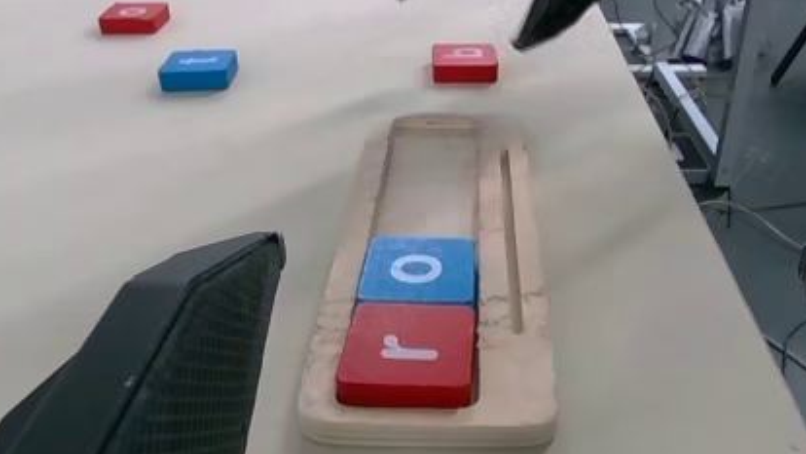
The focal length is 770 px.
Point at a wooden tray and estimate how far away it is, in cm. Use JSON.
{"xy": [446, 174], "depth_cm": 28.9}
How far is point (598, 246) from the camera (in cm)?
26.0
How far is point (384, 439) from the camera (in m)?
0.180
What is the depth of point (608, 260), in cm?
25.2
